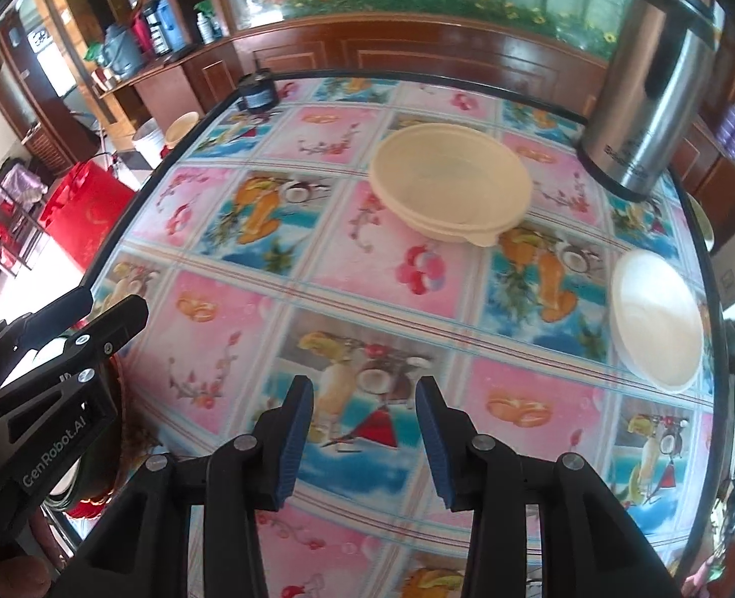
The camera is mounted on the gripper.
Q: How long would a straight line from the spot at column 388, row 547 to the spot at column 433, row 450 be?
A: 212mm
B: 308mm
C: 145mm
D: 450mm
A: C
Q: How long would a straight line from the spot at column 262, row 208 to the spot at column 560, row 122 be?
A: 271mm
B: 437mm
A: B
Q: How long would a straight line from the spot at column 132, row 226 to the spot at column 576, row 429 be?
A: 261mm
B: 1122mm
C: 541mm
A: C
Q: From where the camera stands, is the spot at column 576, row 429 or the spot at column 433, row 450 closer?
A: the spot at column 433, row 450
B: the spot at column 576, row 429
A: A
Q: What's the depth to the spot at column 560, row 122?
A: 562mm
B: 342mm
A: B
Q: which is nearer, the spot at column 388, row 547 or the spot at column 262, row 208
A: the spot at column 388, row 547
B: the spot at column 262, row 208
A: A
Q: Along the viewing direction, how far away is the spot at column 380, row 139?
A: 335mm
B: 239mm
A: A
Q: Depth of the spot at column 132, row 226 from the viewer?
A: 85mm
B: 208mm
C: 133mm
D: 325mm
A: D
